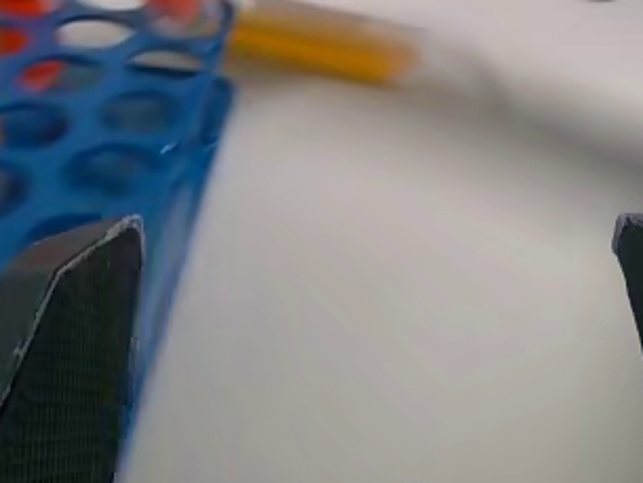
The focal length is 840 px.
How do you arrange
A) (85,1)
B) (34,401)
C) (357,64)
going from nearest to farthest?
(34,401) < (85,1) < (357,64)

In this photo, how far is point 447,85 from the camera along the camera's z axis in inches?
15.55

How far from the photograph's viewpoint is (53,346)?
0.245ft

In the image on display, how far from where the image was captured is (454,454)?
8.93 inches

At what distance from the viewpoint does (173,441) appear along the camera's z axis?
0.716 feet

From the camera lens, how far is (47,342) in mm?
73

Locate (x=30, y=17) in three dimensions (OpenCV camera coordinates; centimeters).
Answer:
(-10.9, -8.4, 30.3)

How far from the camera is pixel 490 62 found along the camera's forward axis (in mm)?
419

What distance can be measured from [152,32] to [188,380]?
5.42 inches

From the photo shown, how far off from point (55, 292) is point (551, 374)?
20.4 cm

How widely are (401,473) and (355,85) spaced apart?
0.21 meters

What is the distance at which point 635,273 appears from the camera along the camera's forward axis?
101 millimetres

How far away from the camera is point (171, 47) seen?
11.71 inches

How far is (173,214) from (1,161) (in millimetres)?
51

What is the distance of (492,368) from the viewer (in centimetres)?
25.3

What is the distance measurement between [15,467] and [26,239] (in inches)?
6.04

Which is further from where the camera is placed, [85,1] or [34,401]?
[85,1]

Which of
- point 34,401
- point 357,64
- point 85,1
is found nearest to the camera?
point 34,401

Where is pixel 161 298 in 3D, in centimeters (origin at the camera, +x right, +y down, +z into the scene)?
(-4.7, 1.6, 24.4)

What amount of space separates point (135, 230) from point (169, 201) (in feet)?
0.45

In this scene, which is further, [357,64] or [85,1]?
[357,64]

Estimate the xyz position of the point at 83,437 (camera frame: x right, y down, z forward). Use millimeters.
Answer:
(-23, 19, 82)
